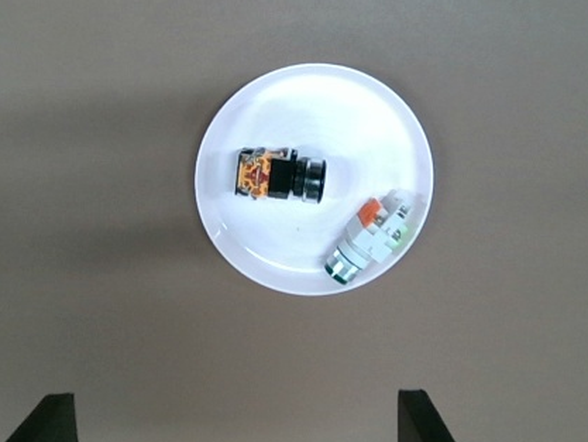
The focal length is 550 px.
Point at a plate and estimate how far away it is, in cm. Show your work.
Location: (330, 112)
Opposite edges: (195, 179), (432, 179)
Size in pixels = 432 − 195 = 237 px
True size ≈ 18.5 cm
Distance from the camera = focal length × true size ÷ size in pixels = 550 × 18.5 ÷ 237 = 42.9 cm
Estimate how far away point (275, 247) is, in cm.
45.5
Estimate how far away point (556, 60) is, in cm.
41.6
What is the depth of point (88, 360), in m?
0.488
